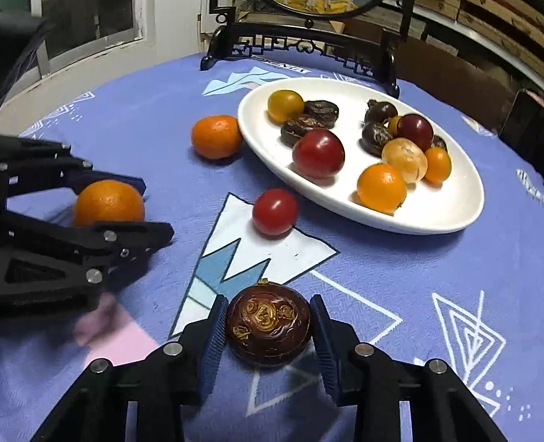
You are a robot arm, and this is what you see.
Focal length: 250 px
**Question:** Estimate the distance that separates the surface at (248,405) and the surface at (145,114).
**Answer:** 12.8 in

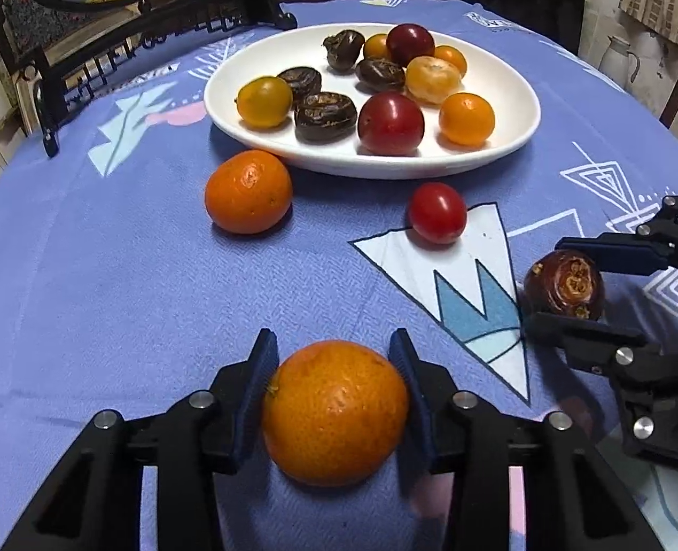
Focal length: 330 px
**Question:** Estimate the distance that separates the surface at (72,140) and the surface at (287,385).
**Answer:** 15.4 in

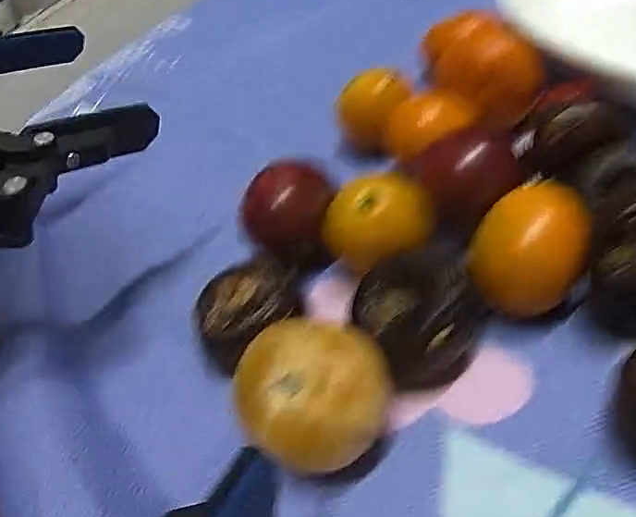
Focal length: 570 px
**Question:** Estimate the distance that separates the surface at (344,303) and the surface at (393,385).
**Answer:** 1.6 in

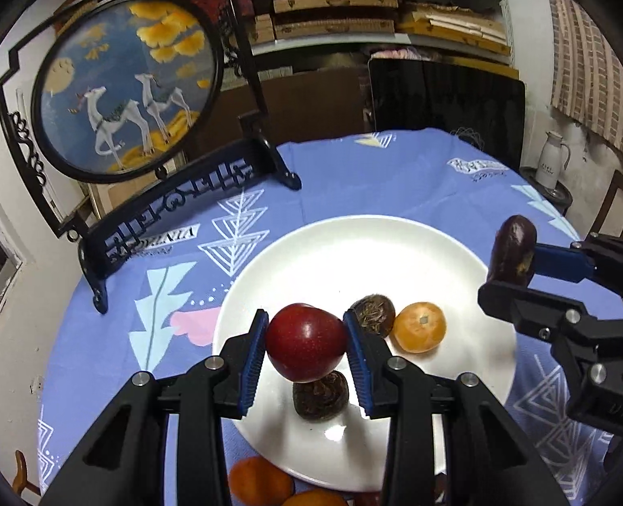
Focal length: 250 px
**Question:** Estimate the distance that separates the surface at (174,180) and the surface at (508,247).
**Answer:** 15.9 in

